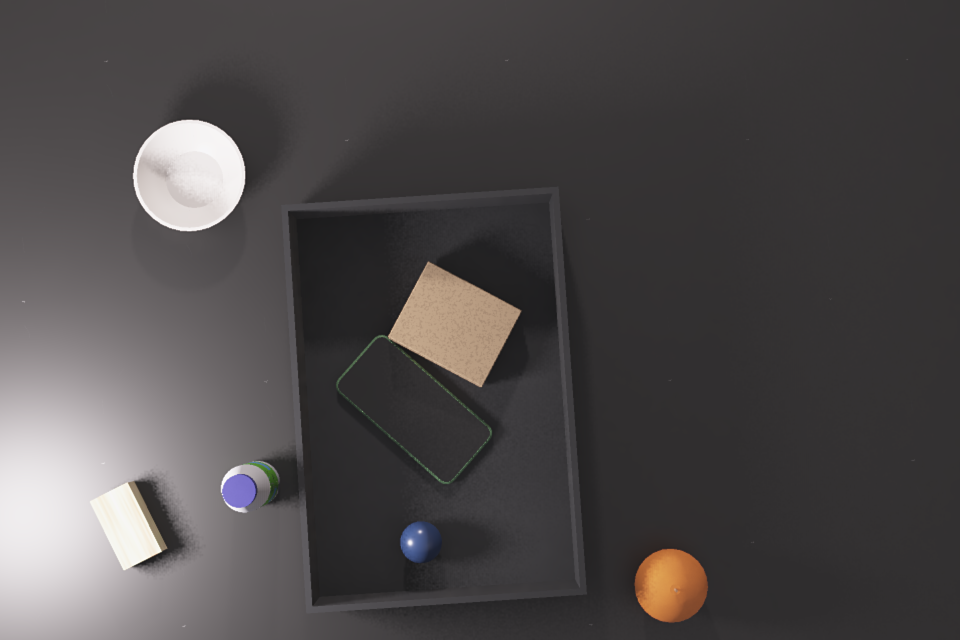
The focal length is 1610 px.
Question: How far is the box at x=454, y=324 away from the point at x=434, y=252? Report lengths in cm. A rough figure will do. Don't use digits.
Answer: Eight centimetres

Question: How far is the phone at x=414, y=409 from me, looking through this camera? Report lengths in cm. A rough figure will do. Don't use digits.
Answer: One hundred fifty-six centimetres

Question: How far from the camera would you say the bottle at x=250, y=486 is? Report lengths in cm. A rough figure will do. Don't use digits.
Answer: One hundred forty-four centimetres

